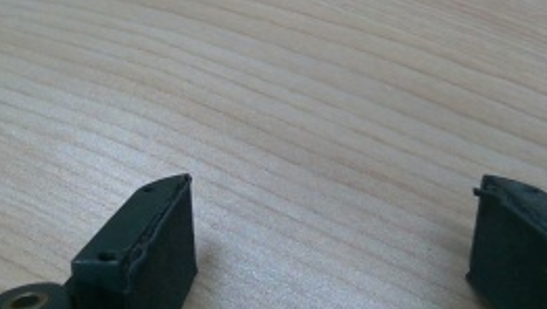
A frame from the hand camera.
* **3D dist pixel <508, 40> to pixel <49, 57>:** 6 inches.
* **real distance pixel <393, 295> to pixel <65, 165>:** 4 inches.
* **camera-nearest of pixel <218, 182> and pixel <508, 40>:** Pixel <218, 182>.
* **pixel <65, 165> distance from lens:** 5 inches.
